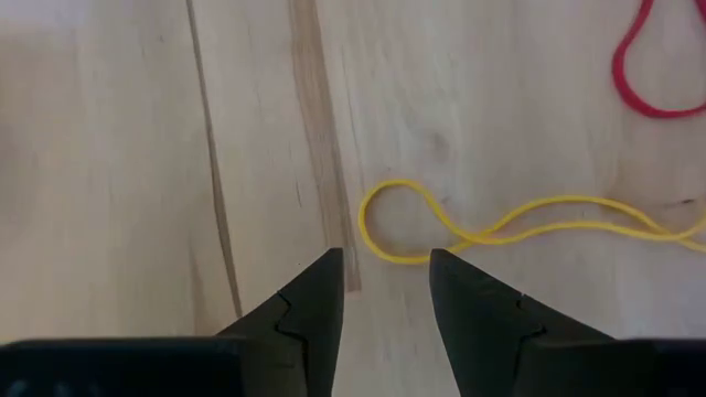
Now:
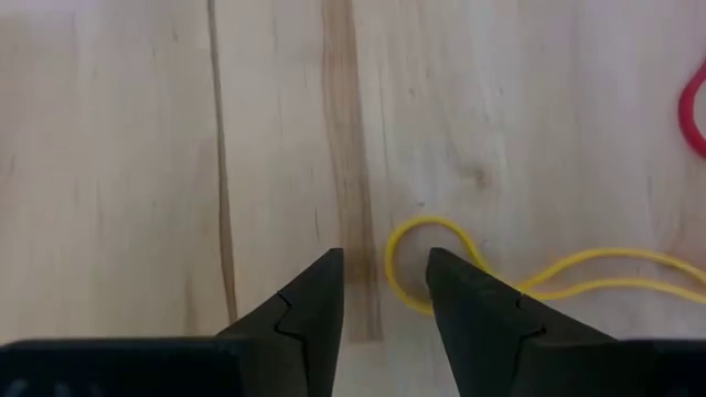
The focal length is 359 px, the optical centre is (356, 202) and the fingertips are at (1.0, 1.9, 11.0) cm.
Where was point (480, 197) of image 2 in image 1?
[439, 159]
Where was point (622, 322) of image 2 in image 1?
[570, 259]
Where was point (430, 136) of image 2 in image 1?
[392, 109]
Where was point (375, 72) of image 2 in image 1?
[339, 57]
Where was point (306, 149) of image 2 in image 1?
[283, 129]
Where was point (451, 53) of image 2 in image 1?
[405, 38]
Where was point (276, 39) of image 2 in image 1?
[252, 37]
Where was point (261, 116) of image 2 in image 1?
[244, 105]
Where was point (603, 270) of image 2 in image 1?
[552, 215]
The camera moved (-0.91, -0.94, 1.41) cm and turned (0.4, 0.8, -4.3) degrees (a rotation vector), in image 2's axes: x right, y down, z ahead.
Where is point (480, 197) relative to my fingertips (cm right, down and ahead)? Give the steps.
Same point in image 1: (439, 159)
Lens distortion: small
Without the rotation = (439, 159) rotated by (-0.4, -0.8, 4.3) degrees = (437, 168)
Shift in x = 437 - 480 = -43 px
Pixels from centre = 437 - 356 = 81 px
Depth = (focal length * move right - pixels from centre * move ahead) / shift = (359 * (-0.91) - 81 * 1.41) / (-43) = (-326.69 - 114.21) / (-43) = -440.9 / (-43) = 10.3 cm
Right of the camera = (x - centre x) * depth / focal length = (480 - 356) * 10.3 / 359 = 3.6 cm
Down from the camera = (y - centre y) * depth / focal length = (197 - 202) * 10.3 / 359 = -0.1 cm
Offset = (right, down, depth) - fingertips = (3.6, -0.1, 10.3) - (1.0, 1.9, 11.0) = (2.6, -2.0, -0.7) cm
Between the fingers? no
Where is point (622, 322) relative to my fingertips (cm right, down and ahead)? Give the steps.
Same point in image 1: (570, 259)
Lens distortion: small
Without the rotation = (570, 259) rotated by (-0.4, -0.8, 4.3) degrees = (559, 277)
Shift in x = 559 - 622 = -63 px
Pixels from centre = 559 - 356 = 203 px
Depth = (focal length * move right - pixels from centre * move ahead) / shift = (359 * (-0.91) - 203 * 1.41) / (-63) = (-326.69 - 286.23) / (-63) = -612.92 / (-63) = 9.7 cm
Right of the camera = (x - centre x) * depth / focal length = (622 - 356) * 9.7 / 359 = 7.2 cm
Down from the camera = (y - centre y) * depth / focal length = (322 - 202) * 9.7 / 359 = 3.2 cm
Offset = (right, down, depth) - fingertips = (7.2, 3.2, 9.7) - (1.0, 1.9, 11.0) = (6.2, 1.3, -1.3) cm
Between the fingers? no
